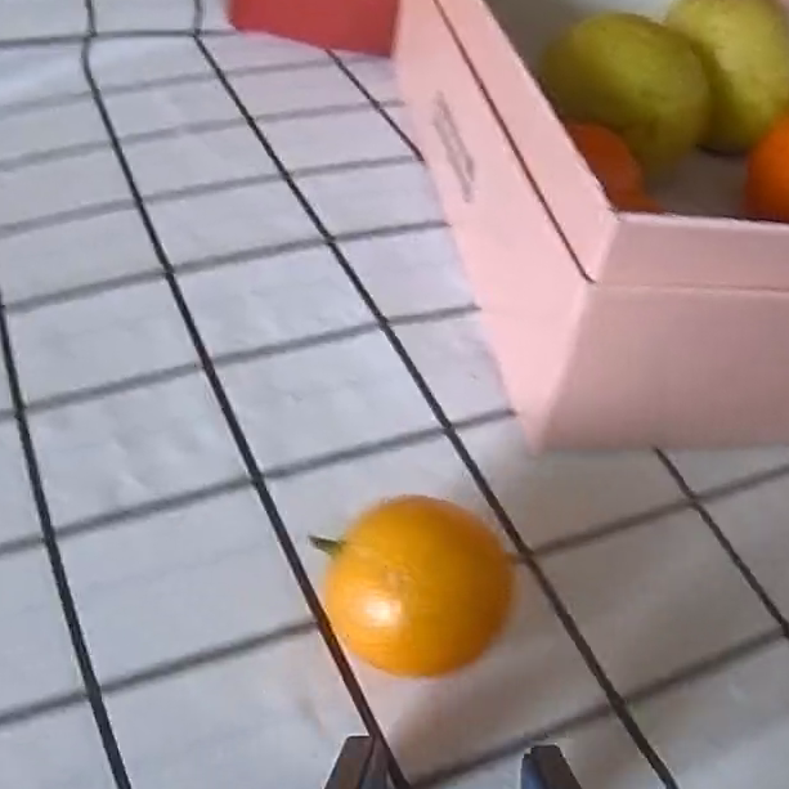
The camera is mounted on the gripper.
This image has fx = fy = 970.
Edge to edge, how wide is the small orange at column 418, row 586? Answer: About 3.4 cm
